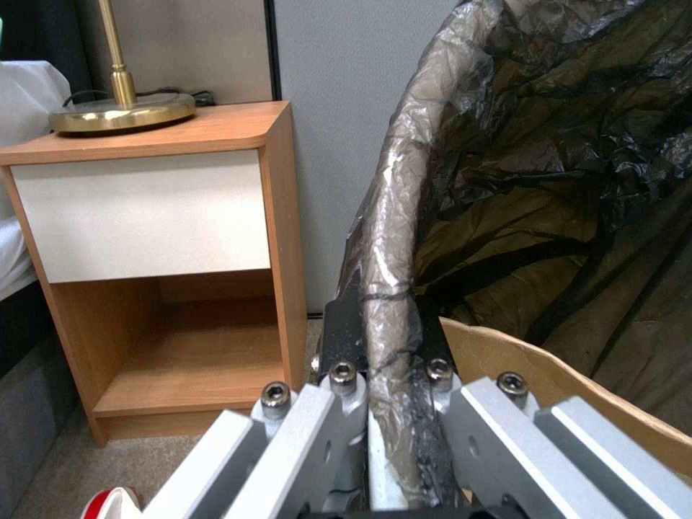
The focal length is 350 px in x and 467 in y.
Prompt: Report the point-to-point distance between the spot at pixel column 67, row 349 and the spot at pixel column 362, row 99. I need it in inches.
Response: 24.3 inches

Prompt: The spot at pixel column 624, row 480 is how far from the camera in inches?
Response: The depth is 2.8 inches.

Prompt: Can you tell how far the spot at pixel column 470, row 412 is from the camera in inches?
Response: 3.5 inches, roughly.

